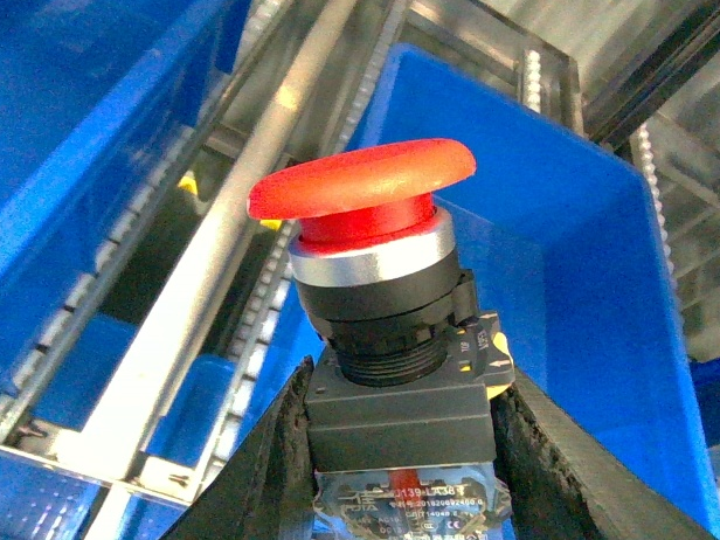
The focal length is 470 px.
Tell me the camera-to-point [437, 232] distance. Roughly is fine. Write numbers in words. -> Seventy-four millimetres
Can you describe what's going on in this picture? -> A push-button switch with a red mushroom-shaped top and a black body is held upright between the dark jaws of a gripper. Below and behind it are blue plastic bins, with metal rails and a pale bar running between them. The background is slightly blurry.
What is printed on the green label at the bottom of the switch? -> The label isn't green but silvery grey, and it has small pale printed text including "LA38".
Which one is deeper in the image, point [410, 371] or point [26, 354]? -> Point [26, 354]
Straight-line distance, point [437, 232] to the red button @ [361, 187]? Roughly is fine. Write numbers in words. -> Fifteen millimetres
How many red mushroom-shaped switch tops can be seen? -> There is one red mushroom-shaped switch top.
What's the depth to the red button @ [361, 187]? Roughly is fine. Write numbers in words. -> Sixty-seven millimetres
